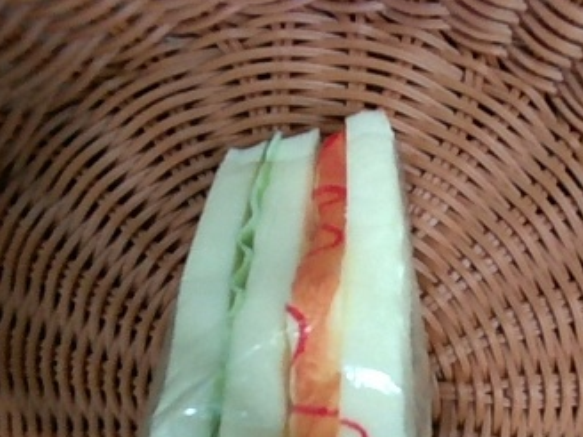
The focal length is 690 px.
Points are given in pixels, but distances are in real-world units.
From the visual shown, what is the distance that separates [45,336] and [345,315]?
12.0 cm

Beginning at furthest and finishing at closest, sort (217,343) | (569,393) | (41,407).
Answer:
(41,407), (569,393), (217,343)

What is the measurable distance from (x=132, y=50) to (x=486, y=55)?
0.098 meters

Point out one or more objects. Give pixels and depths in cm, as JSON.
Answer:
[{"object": "wrapped sandwich", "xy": [294, 391], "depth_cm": 12.8}]

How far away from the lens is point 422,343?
167mm

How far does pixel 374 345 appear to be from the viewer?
13.1 centimetres

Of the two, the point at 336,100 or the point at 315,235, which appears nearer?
the point at 315,235

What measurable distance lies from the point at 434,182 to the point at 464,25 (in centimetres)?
4.2

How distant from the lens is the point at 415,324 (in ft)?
0.503

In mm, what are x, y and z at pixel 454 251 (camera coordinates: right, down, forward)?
(46, 9, 193)

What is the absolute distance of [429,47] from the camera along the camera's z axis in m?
0.195

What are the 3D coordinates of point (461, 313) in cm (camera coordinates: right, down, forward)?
(4.9, 2.7, 19.3)

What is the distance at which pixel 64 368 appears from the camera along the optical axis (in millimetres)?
216

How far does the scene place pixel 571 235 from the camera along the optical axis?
0.189m

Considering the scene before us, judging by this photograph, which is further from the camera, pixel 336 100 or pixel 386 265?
pixel 336 100

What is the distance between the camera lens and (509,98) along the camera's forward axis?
19.1 centimetres

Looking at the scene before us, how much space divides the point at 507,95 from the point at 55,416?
0.165 m

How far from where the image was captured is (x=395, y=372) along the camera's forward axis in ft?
0.418
